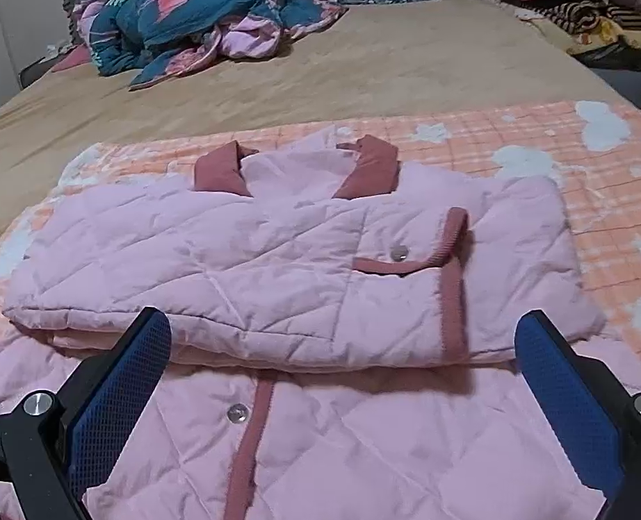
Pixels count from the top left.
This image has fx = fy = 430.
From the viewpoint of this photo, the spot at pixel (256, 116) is 71.1 centimeters away.
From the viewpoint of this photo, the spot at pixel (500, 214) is 33.6 centimeters away.
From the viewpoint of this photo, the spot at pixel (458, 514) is 19.3 centimeters away.
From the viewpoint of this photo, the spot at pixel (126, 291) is 29.4 centimeters away.
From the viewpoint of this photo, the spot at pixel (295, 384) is 27.8 centimeters away.
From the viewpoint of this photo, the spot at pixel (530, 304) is 27.2 centimeters away.
